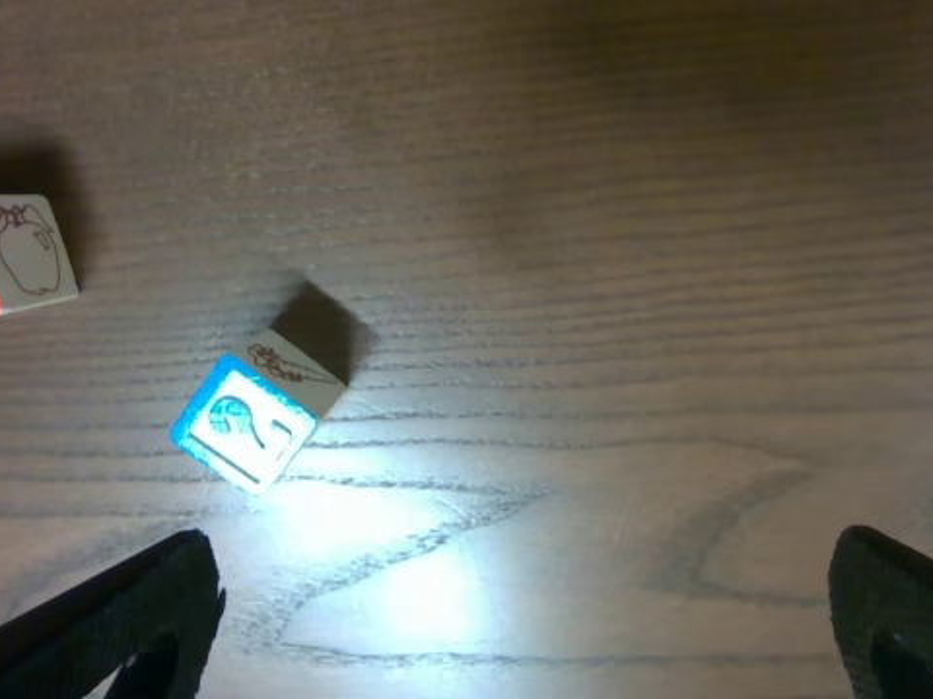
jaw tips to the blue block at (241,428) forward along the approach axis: 6.5 cm
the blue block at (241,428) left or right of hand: left
